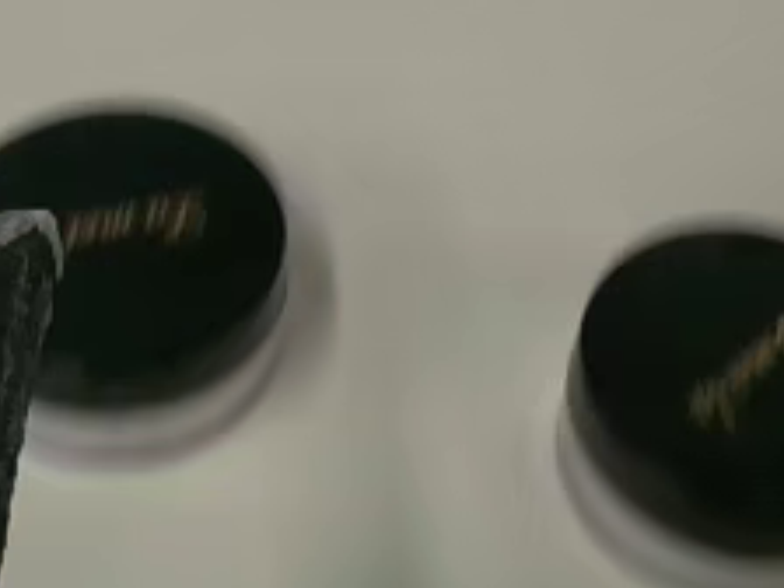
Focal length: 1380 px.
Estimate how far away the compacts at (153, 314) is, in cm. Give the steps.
Real size: about 5.4 cm
Endpoints: (72, 112), (202, 434)
Size in pixels = sqrt((202 - 72)^2 + (434 - 112)^2) = 347 px
Depth = focal length * real size / size in pixels = 1380 * 5.4 / 347 = 21.5 cm
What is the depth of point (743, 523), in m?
0.18
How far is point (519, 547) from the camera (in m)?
0.20
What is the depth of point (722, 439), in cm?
18.5
